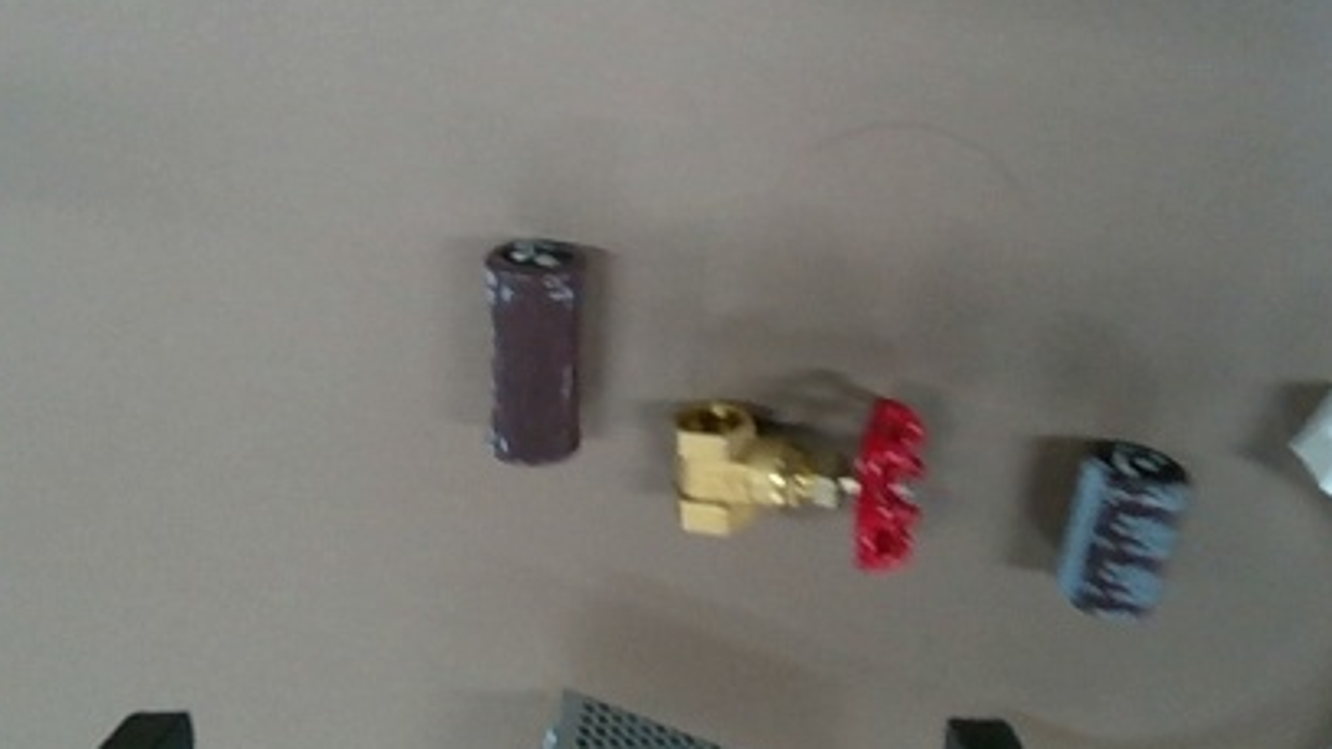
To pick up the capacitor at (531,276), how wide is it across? 23 mm
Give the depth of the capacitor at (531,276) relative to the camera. 357 mm
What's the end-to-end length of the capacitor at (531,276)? 66 mm
